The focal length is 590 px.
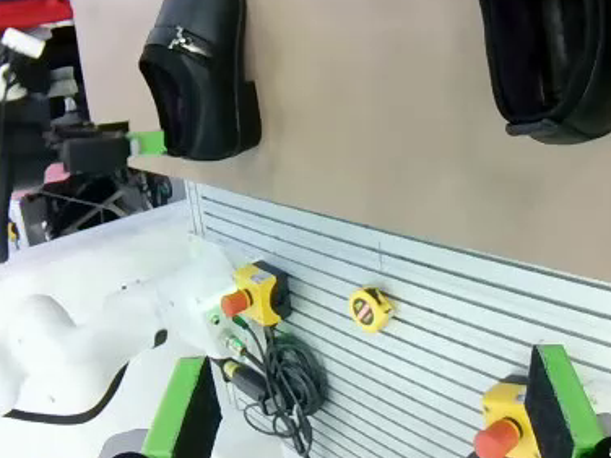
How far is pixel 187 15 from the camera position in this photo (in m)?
0.557

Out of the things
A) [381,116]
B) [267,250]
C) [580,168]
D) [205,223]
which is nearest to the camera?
[580,168]

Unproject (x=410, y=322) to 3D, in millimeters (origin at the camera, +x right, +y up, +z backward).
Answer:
(133, -121, -742)

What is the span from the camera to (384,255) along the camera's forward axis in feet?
2.436

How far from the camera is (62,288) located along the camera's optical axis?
6.469 ft

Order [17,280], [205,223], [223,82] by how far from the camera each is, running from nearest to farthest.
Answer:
[223,82], [205,223], [17,280]

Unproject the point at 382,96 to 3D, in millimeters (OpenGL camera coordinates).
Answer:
(62, 108, -469)

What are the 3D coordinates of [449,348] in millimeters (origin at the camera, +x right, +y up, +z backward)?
(175, -148, -700)

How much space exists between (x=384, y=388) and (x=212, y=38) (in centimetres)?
54.4

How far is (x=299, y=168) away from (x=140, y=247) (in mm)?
1699

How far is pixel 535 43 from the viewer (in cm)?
29.9

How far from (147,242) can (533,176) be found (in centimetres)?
195.8

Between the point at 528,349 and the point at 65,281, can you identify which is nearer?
the point at 528,349

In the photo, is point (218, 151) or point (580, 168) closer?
point (580, 168)

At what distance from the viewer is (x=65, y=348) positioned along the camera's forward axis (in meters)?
0.832

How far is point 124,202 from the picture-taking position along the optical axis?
366.4cm

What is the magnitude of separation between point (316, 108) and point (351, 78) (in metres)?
0.059

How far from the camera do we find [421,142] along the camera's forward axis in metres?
0.453

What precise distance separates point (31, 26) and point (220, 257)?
119.7cm

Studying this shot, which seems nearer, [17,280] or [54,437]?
[54,437]

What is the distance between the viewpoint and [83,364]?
84.0 cm

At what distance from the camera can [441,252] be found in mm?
662

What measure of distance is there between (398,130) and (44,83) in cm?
164.9
